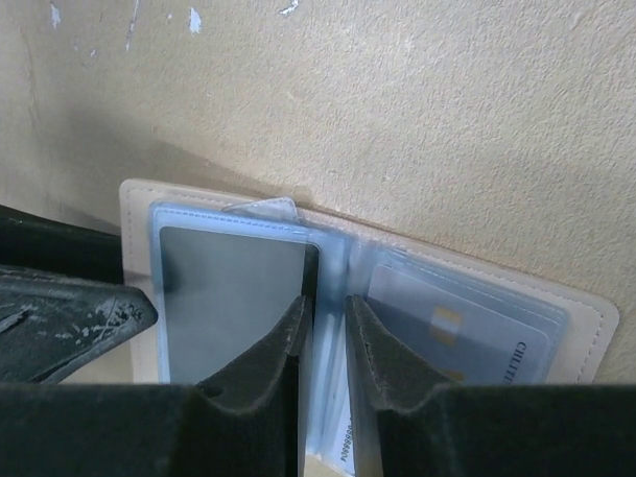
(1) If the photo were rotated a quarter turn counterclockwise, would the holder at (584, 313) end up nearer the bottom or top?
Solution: top
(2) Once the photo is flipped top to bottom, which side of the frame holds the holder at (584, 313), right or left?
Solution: right
